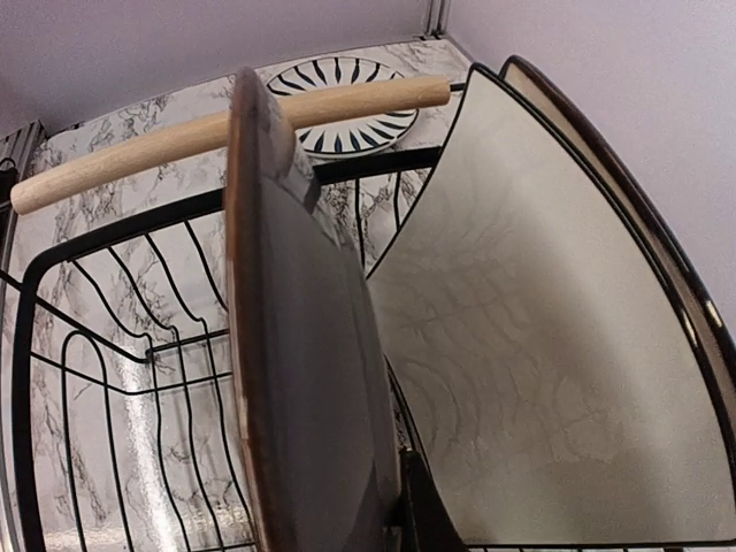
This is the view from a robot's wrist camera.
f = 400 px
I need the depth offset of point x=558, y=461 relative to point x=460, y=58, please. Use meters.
-0.400

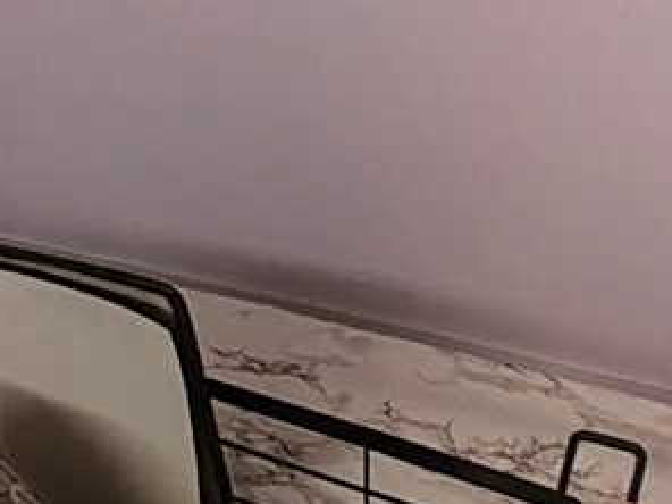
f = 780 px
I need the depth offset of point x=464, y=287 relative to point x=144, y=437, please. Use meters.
0.246

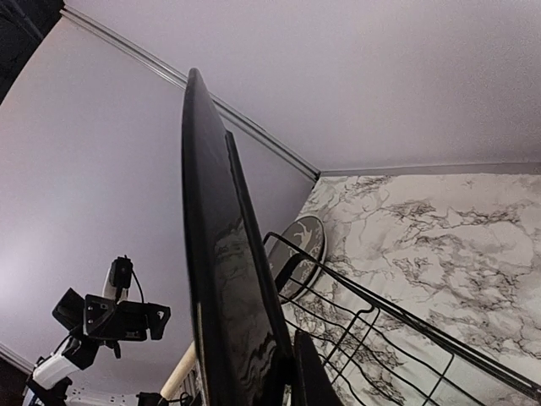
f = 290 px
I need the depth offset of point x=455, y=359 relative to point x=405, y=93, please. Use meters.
-0.110

